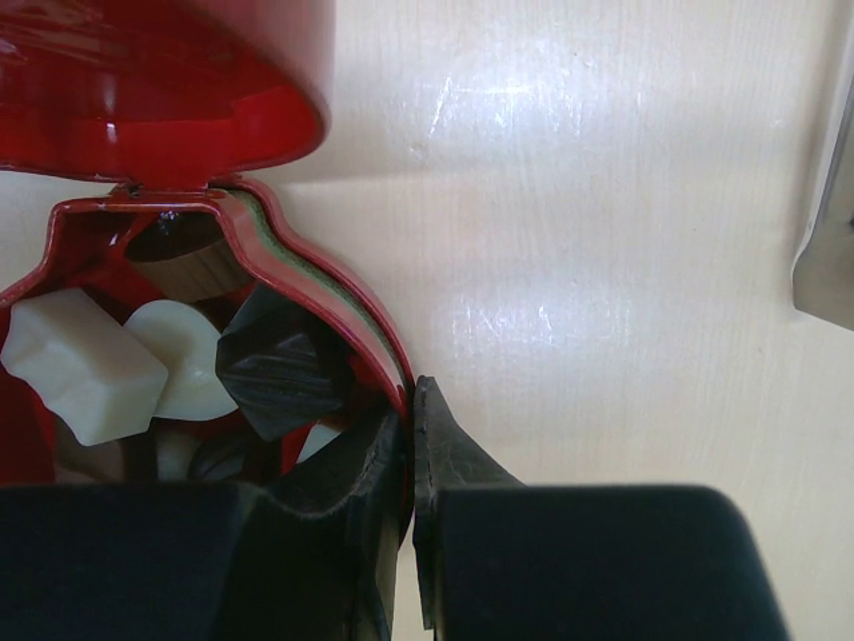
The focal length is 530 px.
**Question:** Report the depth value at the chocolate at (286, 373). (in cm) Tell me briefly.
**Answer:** The camera sees the chocolate at (286, 373) at a depth of 11.2 centimetres.

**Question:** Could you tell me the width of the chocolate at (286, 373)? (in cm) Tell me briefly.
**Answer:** To fit around the chocolate at (286, 373), the fingers should spread 3.0 centimetres.

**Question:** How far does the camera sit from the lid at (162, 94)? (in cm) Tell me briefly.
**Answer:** The lid at (162, 94) has a depth from the camera of 10.1 centimetres.

